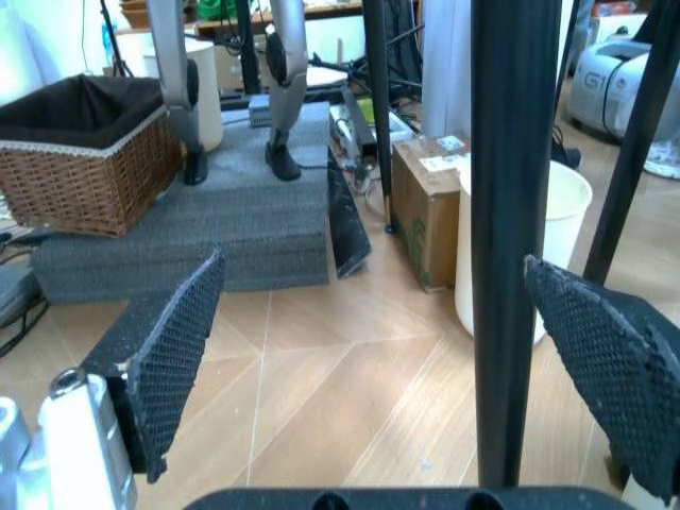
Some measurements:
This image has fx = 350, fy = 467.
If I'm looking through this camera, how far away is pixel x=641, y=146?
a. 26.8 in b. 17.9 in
a

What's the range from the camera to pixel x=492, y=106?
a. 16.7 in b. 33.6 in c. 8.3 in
c

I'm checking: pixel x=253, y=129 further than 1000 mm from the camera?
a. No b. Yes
b

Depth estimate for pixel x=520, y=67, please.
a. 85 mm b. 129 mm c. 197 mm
c

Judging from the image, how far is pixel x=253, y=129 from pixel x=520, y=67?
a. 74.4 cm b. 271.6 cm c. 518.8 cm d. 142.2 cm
d

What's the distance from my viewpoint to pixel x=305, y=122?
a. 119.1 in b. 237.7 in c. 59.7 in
c

